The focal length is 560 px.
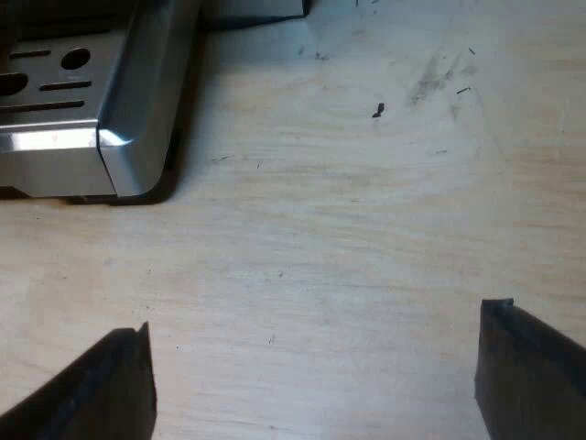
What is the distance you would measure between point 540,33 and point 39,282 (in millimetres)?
360

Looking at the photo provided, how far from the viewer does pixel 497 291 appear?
288 mm

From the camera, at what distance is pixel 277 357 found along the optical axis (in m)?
0.287

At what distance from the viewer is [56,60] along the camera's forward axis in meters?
0.353

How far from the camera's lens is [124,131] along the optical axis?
12.50 inches

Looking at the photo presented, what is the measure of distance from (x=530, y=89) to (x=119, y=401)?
0.340 m

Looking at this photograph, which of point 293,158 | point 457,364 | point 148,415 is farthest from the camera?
point 293,158

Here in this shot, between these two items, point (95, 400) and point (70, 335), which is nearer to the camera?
point (95, 400)

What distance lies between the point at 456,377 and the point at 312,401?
7.0 cm

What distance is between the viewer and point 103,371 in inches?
3.35

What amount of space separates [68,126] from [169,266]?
97 mm

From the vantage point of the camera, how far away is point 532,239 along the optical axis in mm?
301

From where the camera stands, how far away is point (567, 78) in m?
0.358

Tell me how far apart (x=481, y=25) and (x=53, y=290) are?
33.0 cm

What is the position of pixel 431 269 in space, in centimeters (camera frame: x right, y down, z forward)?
(7.0, 2.1, 30.1)

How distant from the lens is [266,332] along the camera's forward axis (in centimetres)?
29.5

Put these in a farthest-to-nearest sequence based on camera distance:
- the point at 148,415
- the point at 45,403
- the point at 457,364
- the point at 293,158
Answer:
1. the point at 293,158
2. the point at 457,364
3. the point at 148,415
4. the point at 45,403

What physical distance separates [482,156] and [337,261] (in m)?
0.110

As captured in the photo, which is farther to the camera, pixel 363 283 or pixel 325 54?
pixel 325 54

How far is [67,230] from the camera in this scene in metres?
0.351

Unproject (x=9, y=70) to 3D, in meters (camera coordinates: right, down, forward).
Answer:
(-0.184, -0.101, 0.355)

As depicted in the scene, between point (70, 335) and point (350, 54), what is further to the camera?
point (350, 54)

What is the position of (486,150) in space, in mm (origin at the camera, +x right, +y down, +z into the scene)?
(111, -47, 337)
